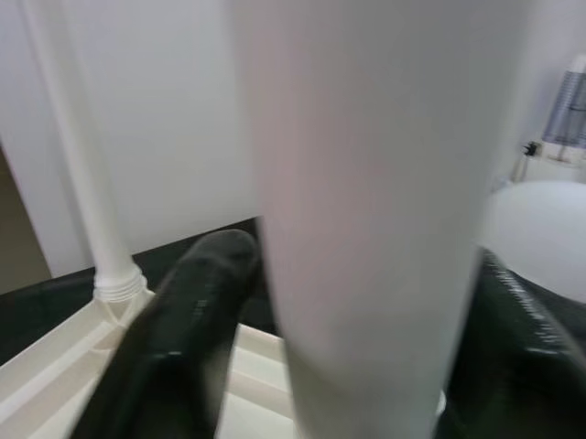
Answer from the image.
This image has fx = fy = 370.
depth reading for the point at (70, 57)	11.8 inches
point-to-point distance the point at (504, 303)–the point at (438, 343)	0.5 inches
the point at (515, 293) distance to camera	2.5 inches
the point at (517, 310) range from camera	2.4 inches
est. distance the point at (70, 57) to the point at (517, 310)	13.8 inches
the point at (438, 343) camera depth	2.5 inches
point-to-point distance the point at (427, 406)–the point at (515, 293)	1.0 inches
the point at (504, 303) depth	2.4 inches
